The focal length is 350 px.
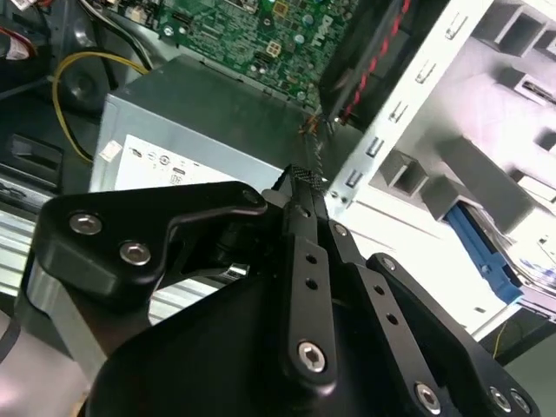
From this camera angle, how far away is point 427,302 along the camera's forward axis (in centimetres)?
10.6

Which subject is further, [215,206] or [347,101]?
[347,101]

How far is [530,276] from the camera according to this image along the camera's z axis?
27.3cm

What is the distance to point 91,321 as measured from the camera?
2.61 inches

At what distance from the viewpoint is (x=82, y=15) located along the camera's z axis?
0.305 m

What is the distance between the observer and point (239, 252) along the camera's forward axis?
4.36 inches

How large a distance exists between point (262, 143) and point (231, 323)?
0.174m

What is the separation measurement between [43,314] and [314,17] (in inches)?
11.75

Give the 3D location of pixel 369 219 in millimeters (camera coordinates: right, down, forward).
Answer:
(113, 16, 419)

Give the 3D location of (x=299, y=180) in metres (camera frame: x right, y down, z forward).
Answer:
(0.010, -0.012, 0.156)

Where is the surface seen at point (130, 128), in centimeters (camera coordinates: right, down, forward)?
(-8.7, -4.6, 20.4)

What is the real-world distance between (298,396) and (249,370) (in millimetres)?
11

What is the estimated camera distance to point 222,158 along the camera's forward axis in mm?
213

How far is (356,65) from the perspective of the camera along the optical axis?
0.180 m

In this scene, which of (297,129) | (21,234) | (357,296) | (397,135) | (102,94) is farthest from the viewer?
(21,234)

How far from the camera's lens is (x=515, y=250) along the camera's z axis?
0.306 meters

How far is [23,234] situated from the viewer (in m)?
0.436

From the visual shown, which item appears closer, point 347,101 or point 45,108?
point 347,101

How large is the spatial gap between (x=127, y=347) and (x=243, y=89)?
298mm

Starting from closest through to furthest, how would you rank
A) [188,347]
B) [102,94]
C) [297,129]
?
[188,347]
[297,129]
[102,94]

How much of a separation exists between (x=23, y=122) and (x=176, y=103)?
160mm

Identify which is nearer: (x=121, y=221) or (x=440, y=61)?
(x=121, y=221)

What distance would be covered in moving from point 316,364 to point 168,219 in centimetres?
4.9
